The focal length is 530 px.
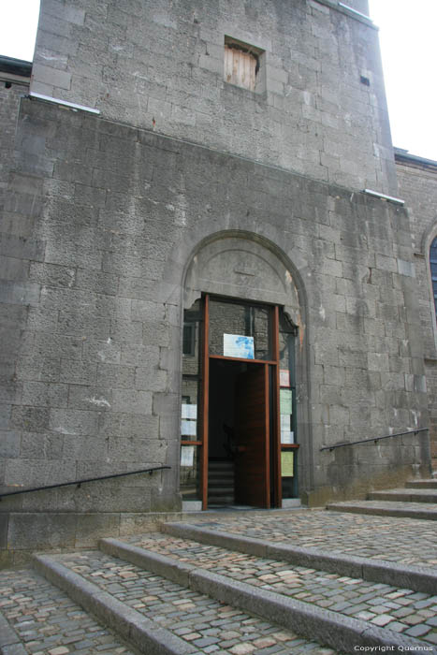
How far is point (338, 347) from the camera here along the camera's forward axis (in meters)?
9.12

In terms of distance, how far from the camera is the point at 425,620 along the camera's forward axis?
3.05 m

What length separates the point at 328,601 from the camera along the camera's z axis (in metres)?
3.50

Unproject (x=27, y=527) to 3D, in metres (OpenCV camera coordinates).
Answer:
(-2.27, 2.38, 6.26)

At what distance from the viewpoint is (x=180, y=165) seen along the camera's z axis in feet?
27.6

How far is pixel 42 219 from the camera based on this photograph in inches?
284

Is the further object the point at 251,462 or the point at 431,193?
the point at 431,193

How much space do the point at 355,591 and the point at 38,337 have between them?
4.86m

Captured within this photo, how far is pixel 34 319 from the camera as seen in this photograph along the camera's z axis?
22.5ft

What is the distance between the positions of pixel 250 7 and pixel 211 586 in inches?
396

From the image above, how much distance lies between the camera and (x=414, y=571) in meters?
3.66

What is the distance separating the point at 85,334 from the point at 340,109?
713 centimetres

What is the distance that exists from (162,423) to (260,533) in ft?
7.09

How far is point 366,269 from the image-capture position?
9883 millimetres

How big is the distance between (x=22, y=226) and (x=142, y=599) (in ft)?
16.3

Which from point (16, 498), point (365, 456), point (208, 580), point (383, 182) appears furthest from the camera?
point (383, 182)

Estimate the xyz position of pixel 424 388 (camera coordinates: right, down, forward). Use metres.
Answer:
(3.90, 1.16, 9.96)

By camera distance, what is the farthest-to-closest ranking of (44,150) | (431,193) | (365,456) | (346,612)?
(431,193) → (365,456) → (44,150) → (346,612)

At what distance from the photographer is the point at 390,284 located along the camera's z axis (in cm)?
1016

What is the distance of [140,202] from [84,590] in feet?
17.6

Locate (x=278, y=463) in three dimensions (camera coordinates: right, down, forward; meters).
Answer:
(0.96, 2.18, 8.40)

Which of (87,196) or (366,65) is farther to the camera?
(366,65)

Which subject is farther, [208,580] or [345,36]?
[345,36]
